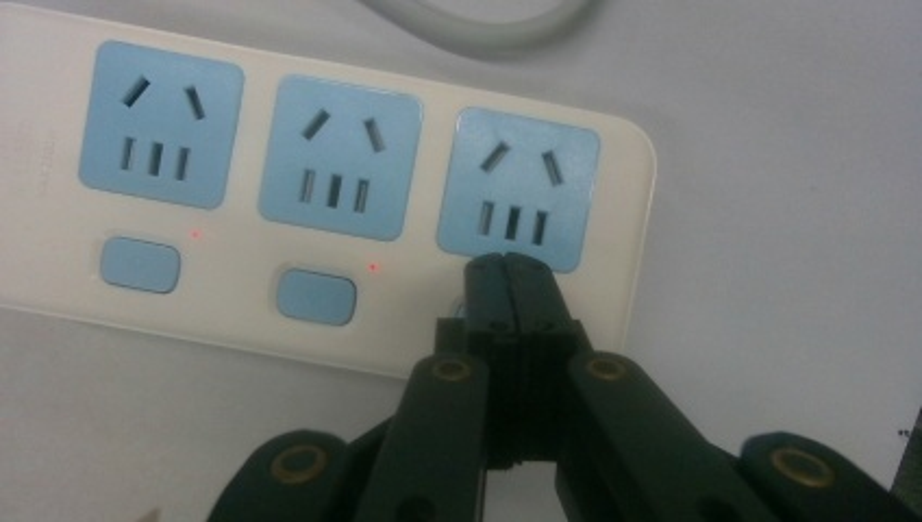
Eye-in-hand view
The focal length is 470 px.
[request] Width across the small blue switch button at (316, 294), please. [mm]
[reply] The small blue switch button at (316, 294): about 11 millimeters.
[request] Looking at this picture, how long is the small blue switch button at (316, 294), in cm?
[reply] It comes to about 1.7 centimeters.
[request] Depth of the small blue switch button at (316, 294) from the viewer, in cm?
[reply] 10.9 centimeters.
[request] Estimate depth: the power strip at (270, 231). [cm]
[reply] Somewhere near 10.8 centimeters.
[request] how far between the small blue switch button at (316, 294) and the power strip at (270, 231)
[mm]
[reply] Around 18 millimeters, point to point.
